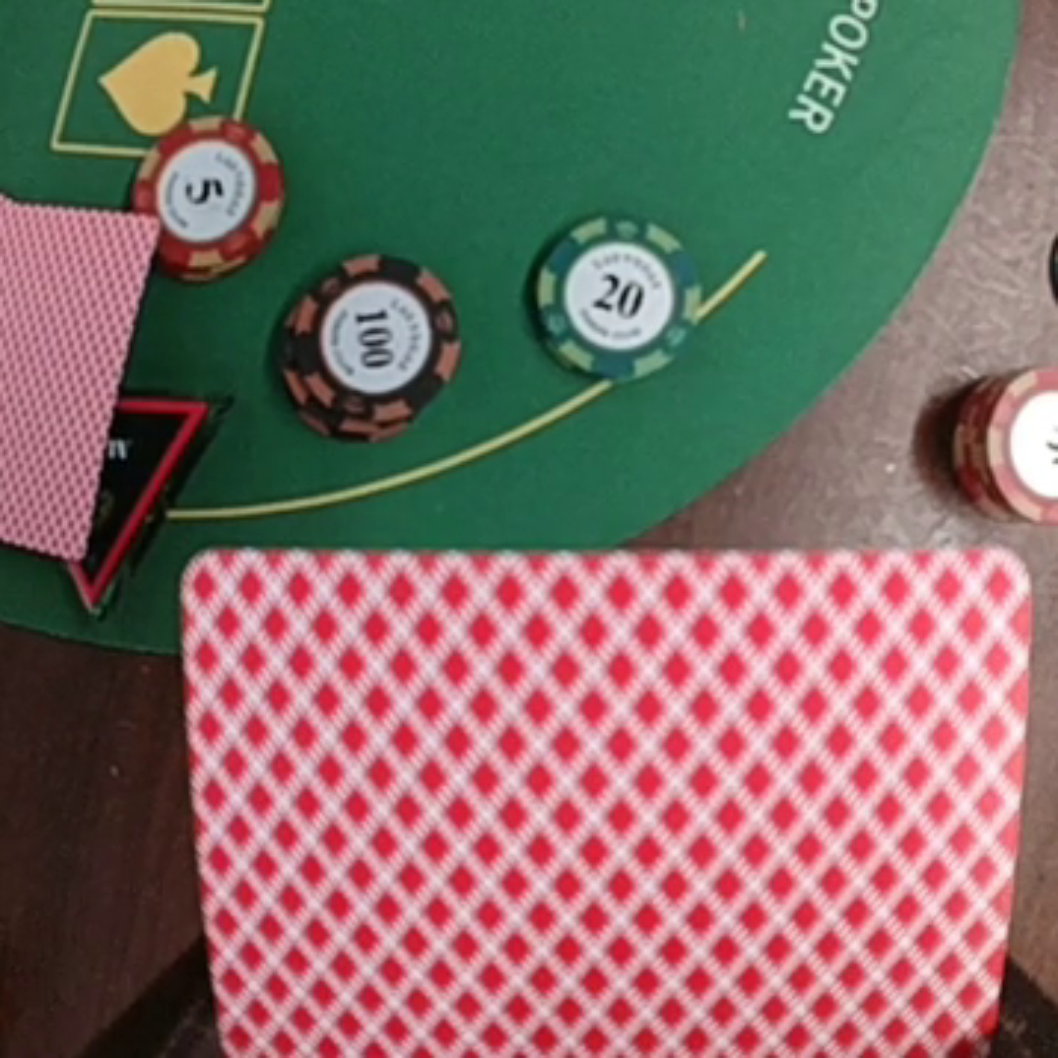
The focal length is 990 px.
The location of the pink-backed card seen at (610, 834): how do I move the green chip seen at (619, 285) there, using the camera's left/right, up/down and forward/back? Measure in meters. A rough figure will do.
left 0.01, then down 0.07, then back 0.17
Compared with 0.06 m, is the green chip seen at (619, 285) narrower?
yes
